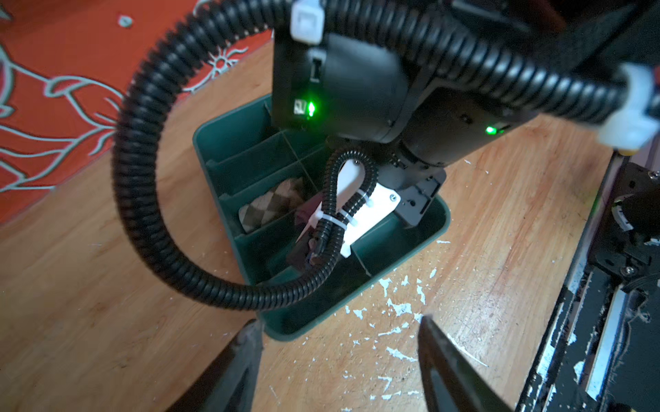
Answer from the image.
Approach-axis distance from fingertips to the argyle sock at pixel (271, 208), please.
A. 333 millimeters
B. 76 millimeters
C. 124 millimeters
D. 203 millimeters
D
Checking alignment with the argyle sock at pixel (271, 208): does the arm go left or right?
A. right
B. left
B
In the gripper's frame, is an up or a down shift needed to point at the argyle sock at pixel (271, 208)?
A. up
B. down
B
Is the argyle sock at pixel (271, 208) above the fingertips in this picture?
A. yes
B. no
A
